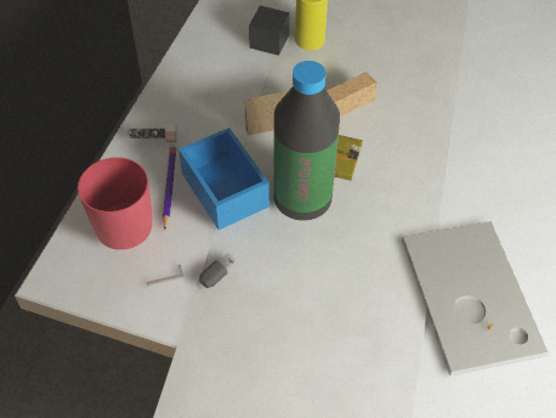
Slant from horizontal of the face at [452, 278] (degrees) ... 0
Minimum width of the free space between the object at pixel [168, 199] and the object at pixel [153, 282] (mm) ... 44
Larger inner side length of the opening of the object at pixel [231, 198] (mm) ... 77
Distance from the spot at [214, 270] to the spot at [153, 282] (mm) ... 62
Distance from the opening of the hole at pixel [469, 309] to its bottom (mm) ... 5
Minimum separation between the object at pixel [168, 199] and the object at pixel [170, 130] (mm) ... 7
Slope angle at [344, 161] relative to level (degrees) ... 0
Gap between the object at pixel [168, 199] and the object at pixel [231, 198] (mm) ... 8
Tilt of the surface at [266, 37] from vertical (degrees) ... 1
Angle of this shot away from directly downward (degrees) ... 36
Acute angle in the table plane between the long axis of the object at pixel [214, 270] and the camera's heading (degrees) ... 41
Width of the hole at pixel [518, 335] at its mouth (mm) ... 18
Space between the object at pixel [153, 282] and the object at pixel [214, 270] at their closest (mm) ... 17
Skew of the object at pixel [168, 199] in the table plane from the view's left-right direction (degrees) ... 90
